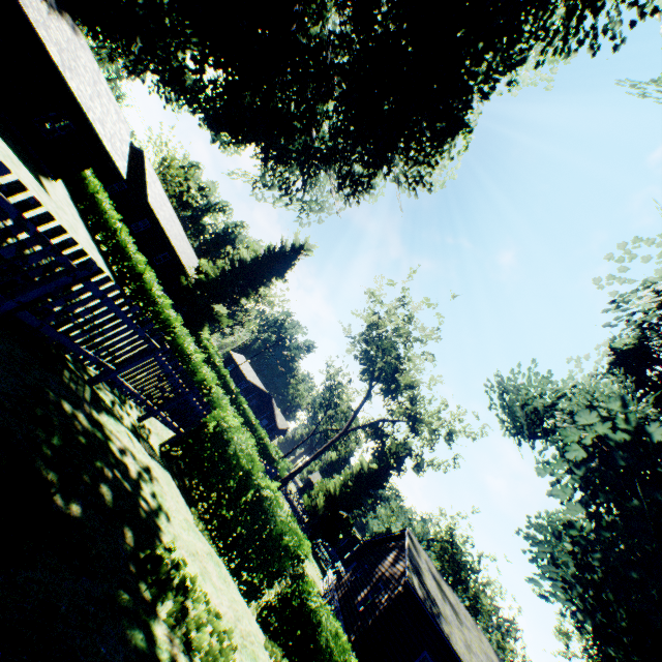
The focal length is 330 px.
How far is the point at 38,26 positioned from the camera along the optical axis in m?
15.0

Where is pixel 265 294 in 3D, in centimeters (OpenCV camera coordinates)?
(-1516, -847, 7638)

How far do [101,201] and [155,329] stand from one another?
23.7m

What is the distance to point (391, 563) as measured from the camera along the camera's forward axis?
18812mm

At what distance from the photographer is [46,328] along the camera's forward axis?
14.6ft

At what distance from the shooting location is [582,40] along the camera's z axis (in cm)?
1028

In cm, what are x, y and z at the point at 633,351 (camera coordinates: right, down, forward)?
(1134, 76, 1241)

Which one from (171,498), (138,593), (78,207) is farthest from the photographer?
(78,207)

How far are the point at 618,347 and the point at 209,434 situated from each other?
51.6 feet

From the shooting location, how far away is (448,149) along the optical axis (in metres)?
16.0

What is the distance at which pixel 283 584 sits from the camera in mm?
14438

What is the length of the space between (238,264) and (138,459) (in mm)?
38625

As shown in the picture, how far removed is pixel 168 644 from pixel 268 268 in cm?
4096

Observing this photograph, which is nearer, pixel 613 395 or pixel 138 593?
pixel 138 593

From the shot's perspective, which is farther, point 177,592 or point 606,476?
point 606,476

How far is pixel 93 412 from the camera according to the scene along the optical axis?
4.87 metres

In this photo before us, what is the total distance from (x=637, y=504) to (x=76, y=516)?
11.2 m

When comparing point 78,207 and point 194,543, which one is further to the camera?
point 78,207

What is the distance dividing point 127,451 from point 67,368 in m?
1.55

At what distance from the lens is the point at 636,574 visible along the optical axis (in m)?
8.17

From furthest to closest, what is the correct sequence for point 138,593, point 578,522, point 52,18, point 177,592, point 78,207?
point 78,207 > point 52,18 > point 578,522 > point 177,592 > point 138,593

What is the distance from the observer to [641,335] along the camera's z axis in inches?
484

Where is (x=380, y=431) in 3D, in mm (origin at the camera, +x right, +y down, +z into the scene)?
(4472, 9179, 30125)
